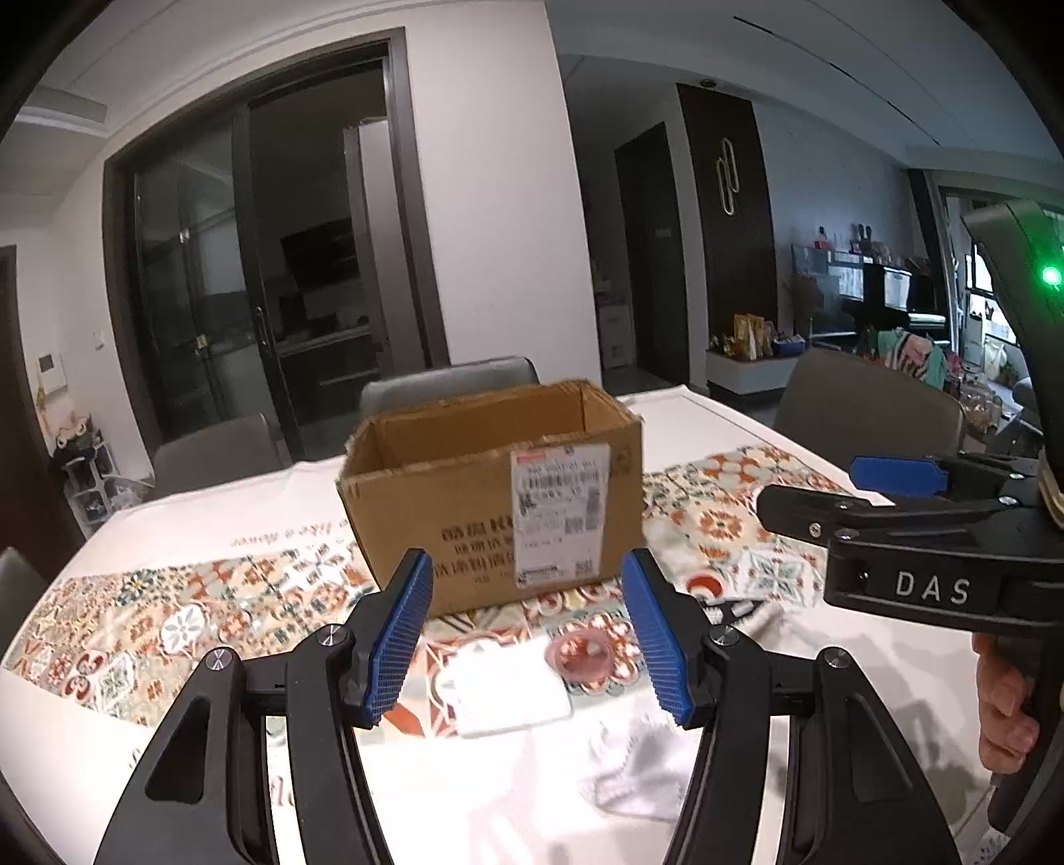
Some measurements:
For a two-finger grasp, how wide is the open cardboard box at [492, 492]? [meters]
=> 0.229 meters
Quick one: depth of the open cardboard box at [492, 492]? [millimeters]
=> 296 millimeters
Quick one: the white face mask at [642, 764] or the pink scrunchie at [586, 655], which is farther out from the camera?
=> The pink scrunchie
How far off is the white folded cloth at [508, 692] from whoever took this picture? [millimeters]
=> 261 millimeters
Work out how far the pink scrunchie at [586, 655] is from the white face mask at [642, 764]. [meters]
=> 0.102 meters
